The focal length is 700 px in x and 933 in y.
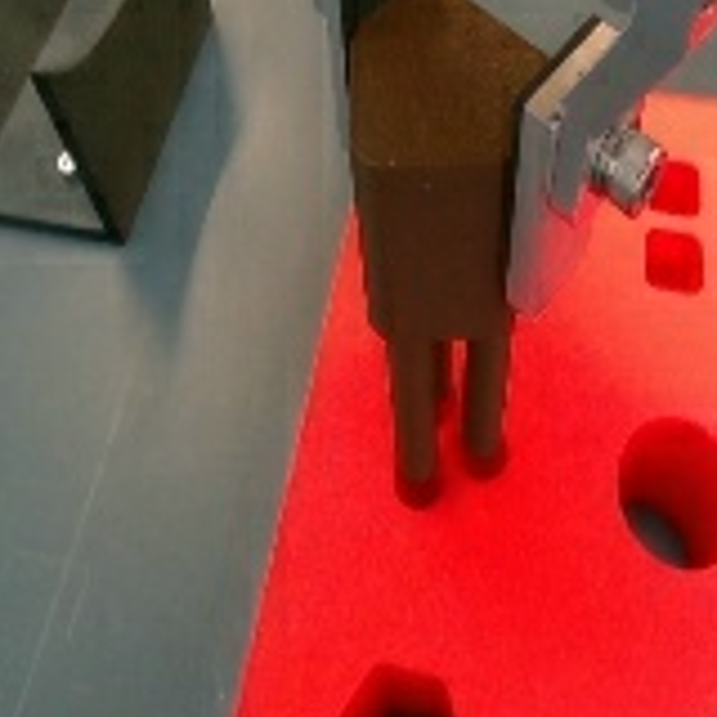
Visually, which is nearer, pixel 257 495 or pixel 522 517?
pixel 522 517

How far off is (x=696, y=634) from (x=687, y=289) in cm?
9.5

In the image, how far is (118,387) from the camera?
28.8cm

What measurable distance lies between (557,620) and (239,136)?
0.229 m

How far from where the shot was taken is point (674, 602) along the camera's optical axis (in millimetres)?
182

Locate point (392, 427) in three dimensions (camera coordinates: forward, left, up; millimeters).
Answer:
(211, -10, -16)

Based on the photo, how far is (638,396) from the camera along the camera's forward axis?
207 millimetres

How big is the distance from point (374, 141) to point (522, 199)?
0.027 m

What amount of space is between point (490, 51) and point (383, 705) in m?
0.147

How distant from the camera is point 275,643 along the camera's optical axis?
0.191 meters

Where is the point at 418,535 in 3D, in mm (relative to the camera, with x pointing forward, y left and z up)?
(198, -17, -37)

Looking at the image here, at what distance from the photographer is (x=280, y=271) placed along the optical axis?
30.2cm

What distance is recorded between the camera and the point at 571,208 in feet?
0.379

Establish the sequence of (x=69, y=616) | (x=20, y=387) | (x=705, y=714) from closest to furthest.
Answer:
(x=705, y=714) → (x=69, y=616) → (x=20, y=387)

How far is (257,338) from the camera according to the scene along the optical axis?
29.1 centimetres

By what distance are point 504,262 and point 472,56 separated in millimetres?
30

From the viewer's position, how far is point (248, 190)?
1.056 ft

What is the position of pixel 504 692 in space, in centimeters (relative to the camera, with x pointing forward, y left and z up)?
(17.9, -3.8, -6.5)

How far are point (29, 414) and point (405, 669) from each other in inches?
7.13

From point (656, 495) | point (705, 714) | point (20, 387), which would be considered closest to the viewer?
point (705, 714)

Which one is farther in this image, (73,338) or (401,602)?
(73,338)

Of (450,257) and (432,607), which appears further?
(432,607)

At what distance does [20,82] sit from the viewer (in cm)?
35.6
